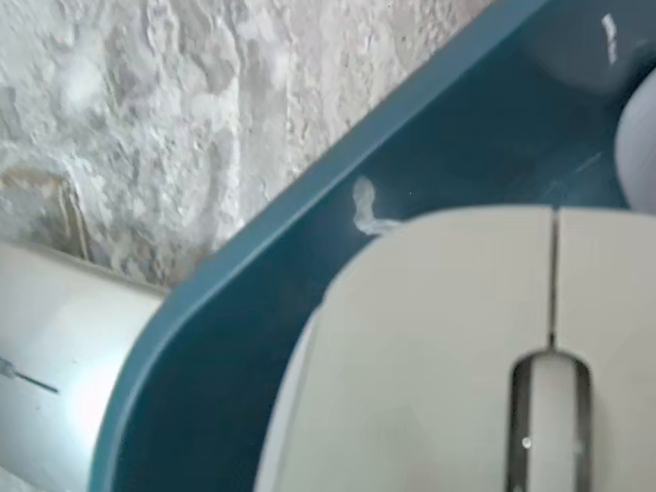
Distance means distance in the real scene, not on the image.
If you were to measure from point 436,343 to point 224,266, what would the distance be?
0.176ft

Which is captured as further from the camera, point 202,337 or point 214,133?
point 214,133

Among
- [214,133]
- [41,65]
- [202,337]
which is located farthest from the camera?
[41,65]

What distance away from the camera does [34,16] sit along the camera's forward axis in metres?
0.24

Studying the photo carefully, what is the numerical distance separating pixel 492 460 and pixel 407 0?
0.441 feet

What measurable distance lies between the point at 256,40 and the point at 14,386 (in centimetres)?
10.8

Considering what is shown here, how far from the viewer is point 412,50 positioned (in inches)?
6.82

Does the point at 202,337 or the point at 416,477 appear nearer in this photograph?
the point at 416,477

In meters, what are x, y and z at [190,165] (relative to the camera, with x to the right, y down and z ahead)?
(-0.036, -0.022, 0.213)

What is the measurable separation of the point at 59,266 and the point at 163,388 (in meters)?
0.10

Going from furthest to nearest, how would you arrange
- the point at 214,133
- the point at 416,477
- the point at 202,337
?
1. the point at 214,133
2. the point at 202,337
3. the point at 416,477

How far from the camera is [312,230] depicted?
0.375ft

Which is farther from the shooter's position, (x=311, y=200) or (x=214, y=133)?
(x=214, y=133)

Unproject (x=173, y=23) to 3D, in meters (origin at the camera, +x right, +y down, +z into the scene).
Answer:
(-0.042, -0.062, 0.215)

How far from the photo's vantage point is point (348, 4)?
0.18 metres

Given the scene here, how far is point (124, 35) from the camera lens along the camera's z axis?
0.739 ft

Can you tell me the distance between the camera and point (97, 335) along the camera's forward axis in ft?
0.67

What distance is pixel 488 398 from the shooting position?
2.65 inches

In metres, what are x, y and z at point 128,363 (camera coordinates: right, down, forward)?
(-0.029, 0.017, 0.123)

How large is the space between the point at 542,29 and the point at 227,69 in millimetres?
128

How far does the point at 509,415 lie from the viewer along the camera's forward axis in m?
0.07

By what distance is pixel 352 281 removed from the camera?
0.254 ft

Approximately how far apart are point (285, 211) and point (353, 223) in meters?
0.01
